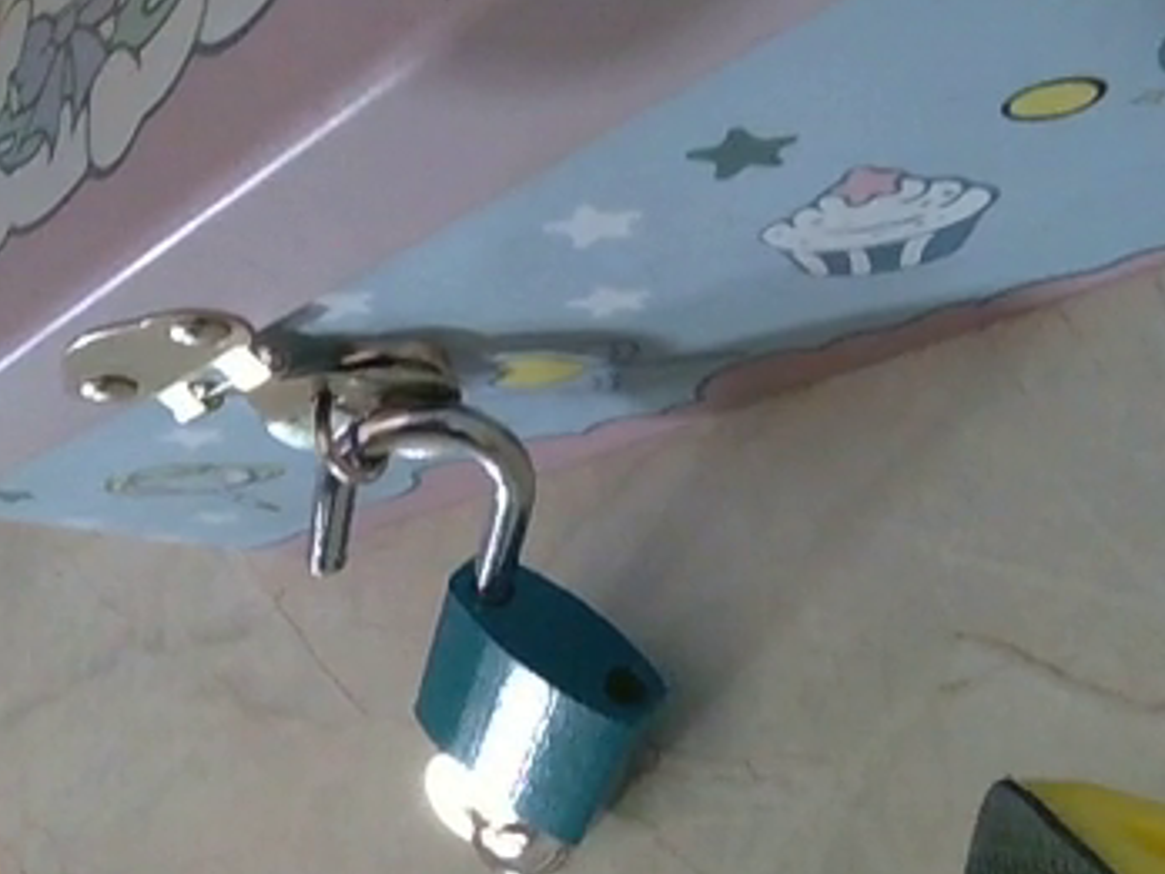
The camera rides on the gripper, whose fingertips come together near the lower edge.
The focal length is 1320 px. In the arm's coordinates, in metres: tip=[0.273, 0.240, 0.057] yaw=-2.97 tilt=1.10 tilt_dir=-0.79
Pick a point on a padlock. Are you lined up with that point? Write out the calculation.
Padlock: at (537, 698)
Spot straight below the gripper: (870, 851)
Gap right in the picture ≈ -0.023 m
Gap up in the picture ≈ 0.015 m
Picture right, in the arm's axes = (cos(yaw), sin(yaw)) = (cos(-2.97), sin(-2.97)) = (-0.985, -0.171)
Picture up, in the arm's axes = (-sin(yaw), cos(yaw)) = (0.171, -0.985)
Move = gap right × picture right + gap up × picture up = -0.023 × (-0.985, -0.171) + 0.015 × (0.171, -0.985) = (0.025, -0.011) m
New position = tip + move = (0.273, 0.240) + (0.025, -0.011) = (0.298, 0.229) m
Length of the move = √(0.025² + (-0.011)²) = 0.027 m
Lined up (within 0.02 m)? 0.027 ≥ 0.02, so no
